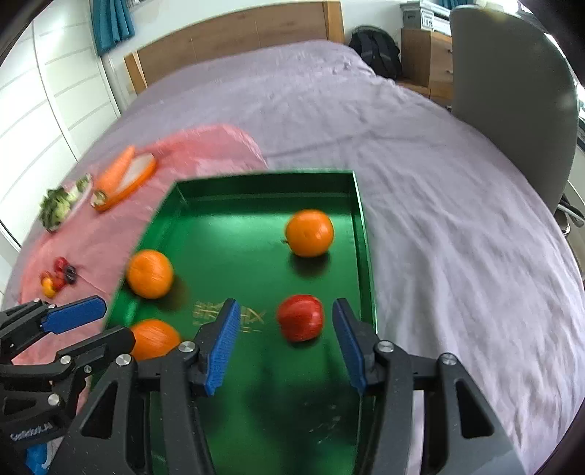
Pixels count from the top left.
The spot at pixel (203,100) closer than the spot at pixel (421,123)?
no
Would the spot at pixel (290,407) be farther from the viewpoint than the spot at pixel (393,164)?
no
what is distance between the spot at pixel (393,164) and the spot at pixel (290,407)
About 294 mm, straight-line.
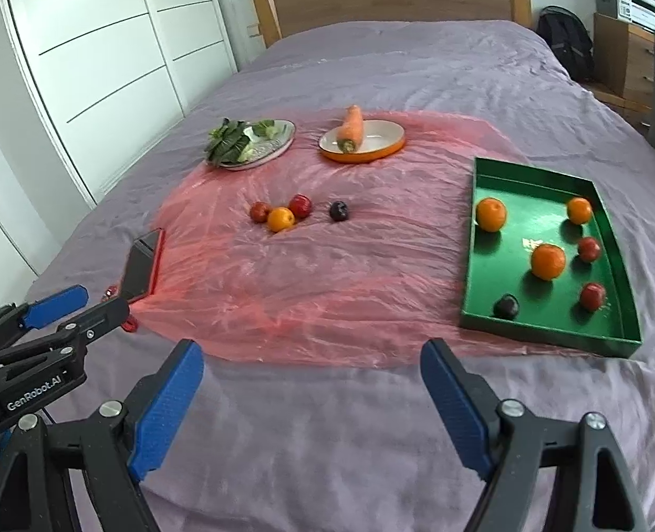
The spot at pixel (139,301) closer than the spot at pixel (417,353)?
no
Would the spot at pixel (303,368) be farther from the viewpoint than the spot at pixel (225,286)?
no
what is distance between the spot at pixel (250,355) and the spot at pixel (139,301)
About 217 mm, straight-line.
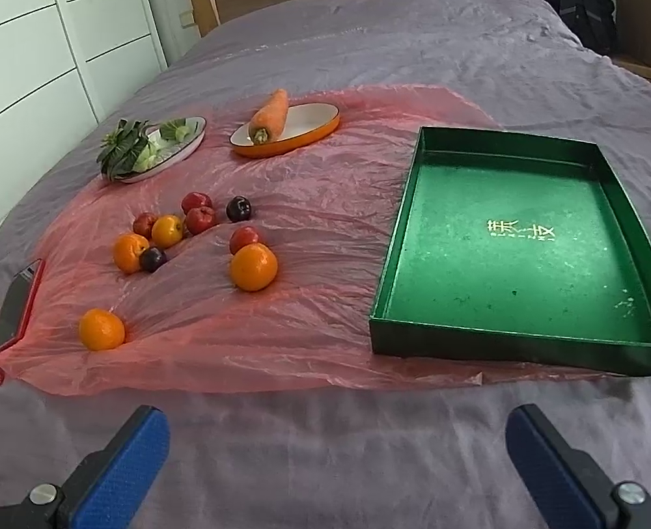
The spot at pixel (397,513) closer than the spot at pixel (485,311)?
yes
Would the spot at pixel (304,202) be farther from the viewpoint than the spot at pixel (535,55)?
no
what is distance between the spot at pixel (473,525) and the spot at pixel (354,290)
About 191 mm, straight-line.
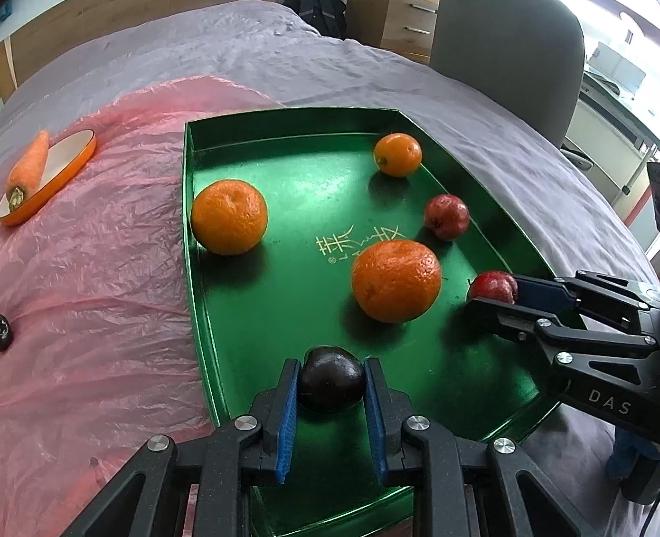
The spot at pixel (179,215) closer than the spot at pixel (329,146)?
yes
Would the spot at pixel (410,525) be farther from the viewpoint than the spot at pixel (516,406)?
no
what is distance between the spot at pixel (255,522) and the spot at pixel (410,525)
About 67 mm, straight-line.
